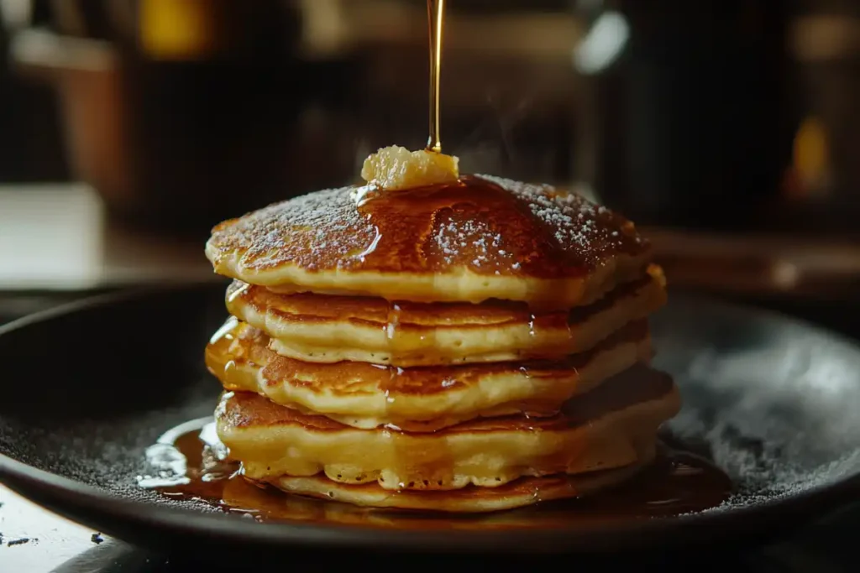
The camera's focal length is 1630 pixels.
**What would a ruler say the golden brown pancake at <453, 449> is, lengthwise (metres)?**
0.110 metres.

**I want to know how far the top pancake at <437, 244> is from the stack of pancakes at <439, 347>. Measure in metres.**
0.026 metres.

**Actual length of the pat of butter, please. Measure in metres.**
0.025 metres.

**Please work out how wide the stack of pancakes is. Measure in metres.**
0.107 metres.

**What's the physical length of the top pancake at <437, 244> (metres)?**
0.109 metres.

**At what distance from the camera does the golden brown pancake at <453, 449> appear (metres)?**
0.393 metres.

